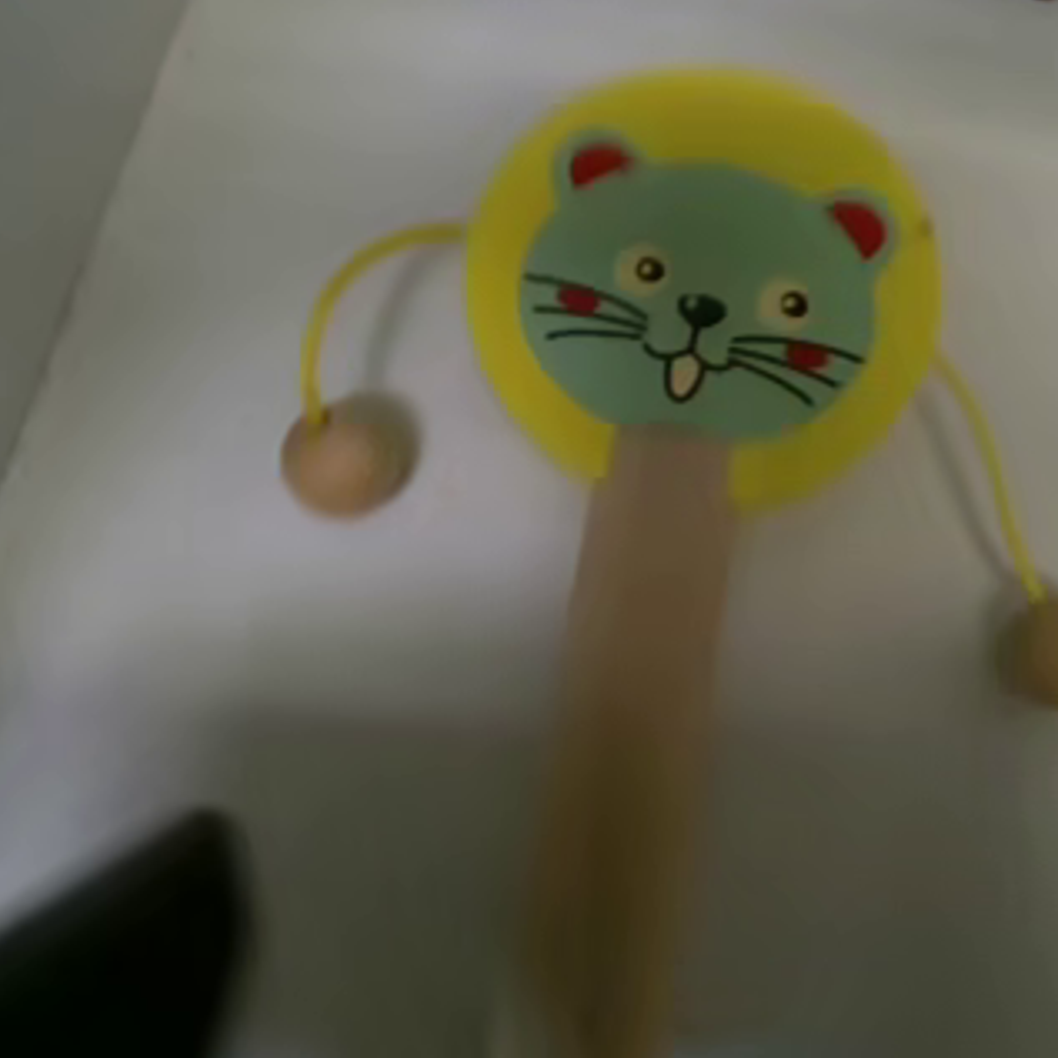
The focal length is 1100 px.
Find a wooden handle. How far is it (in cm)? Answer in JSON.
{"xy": [649, 595], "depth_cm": 11.1}
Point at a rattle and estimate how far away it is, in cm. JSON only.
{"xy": [699, 238], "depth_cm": 12.4}
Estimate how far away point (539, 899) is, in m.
0.10
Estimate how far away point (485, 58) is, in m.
0.14
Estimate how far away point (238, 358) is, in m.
0.12
